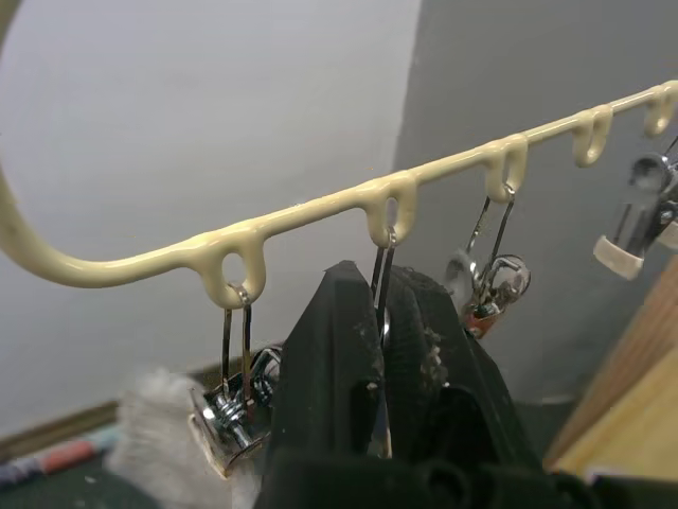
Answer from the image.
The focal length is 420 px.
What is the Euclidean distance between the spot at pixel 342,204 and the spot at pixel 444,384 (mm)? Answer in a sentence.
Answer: It comes to 51 mm.
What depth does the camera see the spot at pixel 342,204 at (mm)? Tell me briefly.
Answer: About 100 mm.
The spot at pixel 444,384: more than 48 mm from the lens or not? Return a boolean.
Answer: true
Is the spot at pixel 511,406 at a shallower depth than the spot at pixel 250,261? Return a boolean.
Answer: true
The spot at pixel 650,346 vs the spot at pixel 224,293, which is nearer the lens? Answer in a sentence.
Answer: That's the spot at pixel 224,293.
